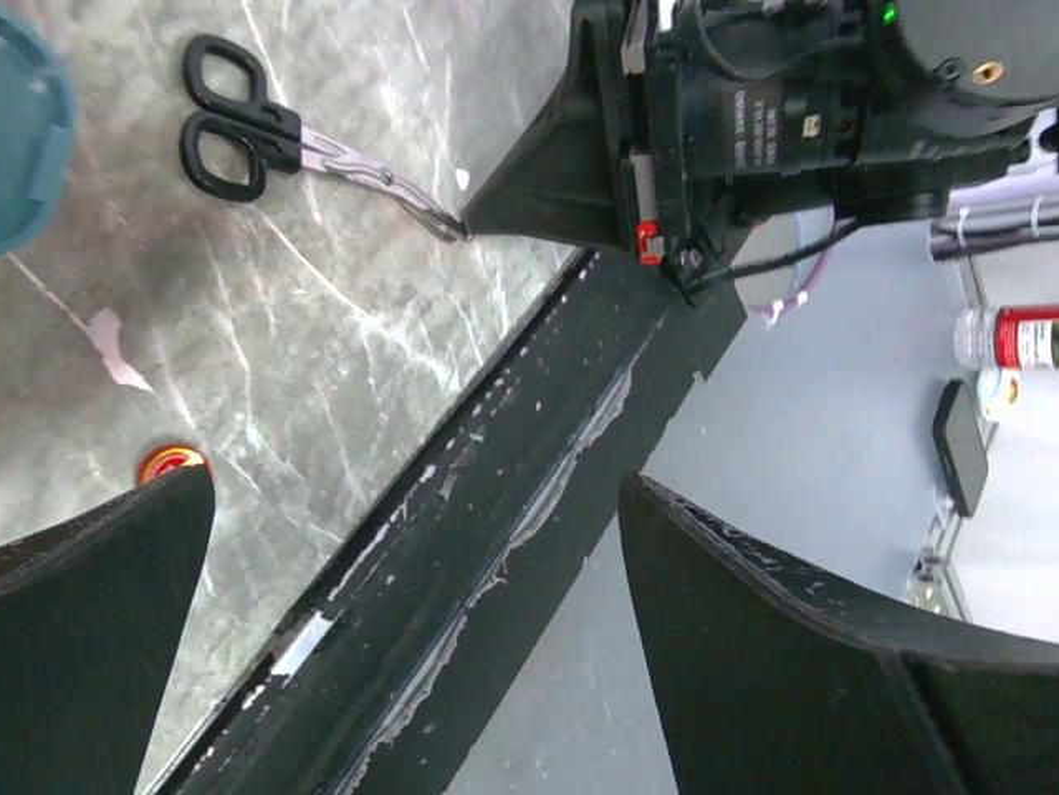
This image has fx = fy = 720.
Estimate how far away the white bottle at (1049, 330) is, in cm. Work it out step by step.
Actual size ≈ 5.8 cm
Opposite edges: (1049, 305), (1049, 368)
Apparent size = 368 - 305 = 63 px
Distance = focal length · actual size / apparent size = 720 · 5.8 / 63 = 66.3 cm
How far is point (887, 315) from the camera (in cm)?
62.1
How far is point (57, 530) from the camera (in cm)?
10.5
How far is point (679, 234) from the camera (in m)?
0.273
